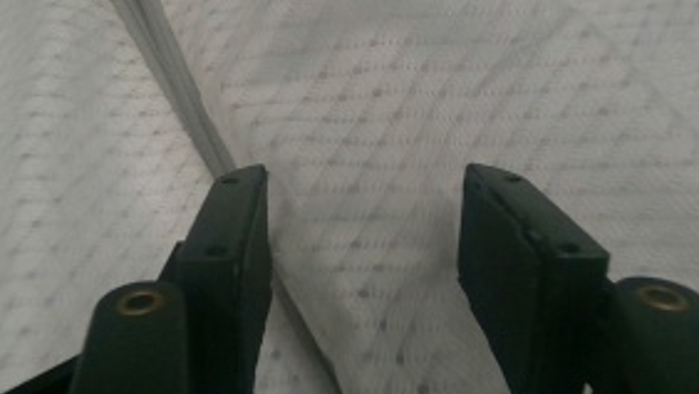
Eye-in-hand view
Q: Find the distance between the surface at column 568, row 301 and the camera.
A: approx. 0.073 meters
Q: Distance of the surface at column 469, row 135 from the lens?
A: approx. 0.155 meters
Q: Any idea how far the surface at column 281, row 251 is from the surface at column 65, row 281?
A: approx. 0.051 meters
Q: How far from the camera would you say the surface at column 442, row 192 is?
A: approx. 0.130 meters
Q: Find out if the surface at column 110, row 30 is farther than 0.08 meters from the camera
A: yes
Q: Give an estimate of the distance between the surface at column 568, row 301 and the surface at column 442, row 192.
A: approx. 0.059 meters
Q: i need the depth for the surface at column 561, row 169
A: approx. 0.156 meters
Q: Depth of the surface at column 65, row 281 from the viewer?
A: approx. 0.121 meters
